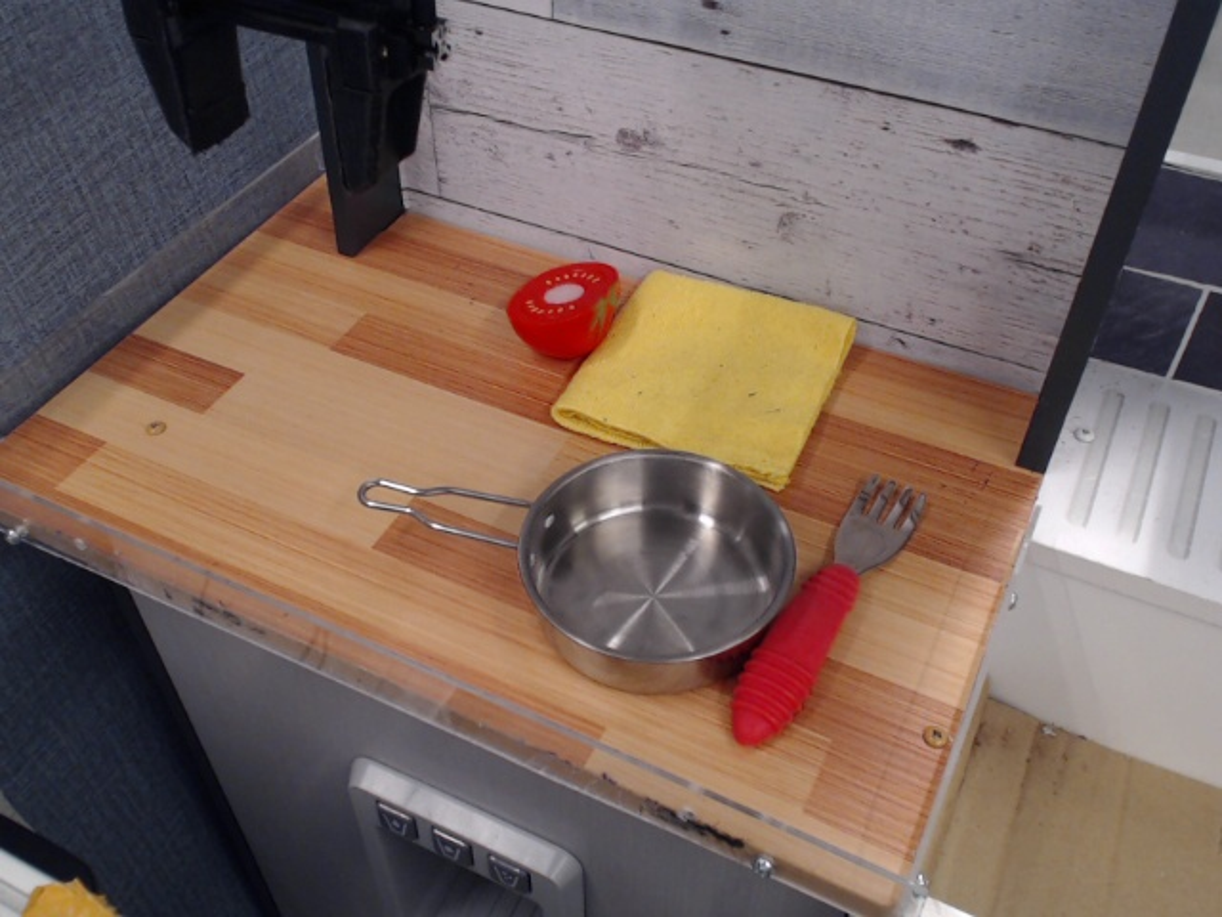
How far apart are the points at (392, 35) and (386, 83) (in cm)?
1.2
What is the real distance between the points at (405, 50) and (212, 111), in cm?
7.6
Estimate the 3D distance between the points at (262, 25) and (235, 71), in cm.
3.8
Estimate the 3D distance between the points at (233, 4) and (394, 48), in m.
0.048
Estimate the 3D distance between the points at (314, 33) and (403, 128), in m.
0.036
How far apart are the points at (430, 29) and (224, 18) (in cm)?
6.3
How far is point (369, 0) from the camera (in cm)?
28.8
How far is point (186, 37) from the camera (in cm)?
31.7
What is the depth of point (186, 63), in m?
0.320
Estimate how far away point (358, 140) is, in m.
0.307
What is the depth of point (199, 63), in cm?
32.5
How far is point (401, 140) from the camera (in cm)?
33.0
